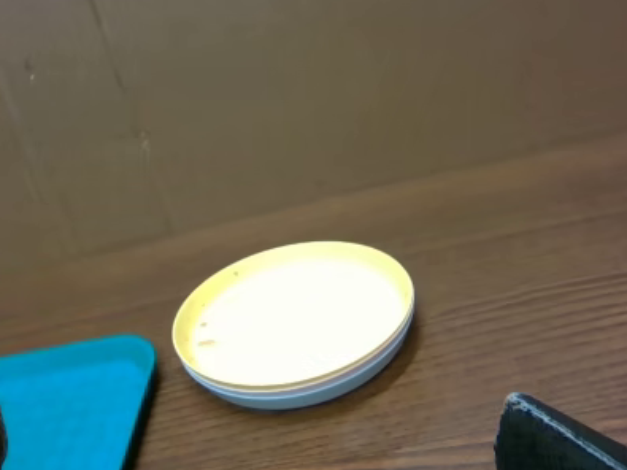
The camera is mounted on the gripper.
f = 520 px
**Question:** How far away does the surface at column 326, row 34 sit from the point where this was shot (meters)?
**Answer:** 0.543

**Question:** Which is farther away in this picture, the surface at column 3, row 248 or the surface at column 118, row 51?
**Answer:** surface at column 3, row 248

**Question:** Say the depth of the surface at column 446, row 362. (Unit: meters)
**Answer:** 0.351

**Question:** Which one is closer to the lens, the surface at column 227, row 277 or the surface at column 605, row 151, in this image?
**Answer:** surface at column 227, row 277

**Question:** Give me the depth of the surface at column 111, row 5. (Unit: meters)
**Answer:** 0.517

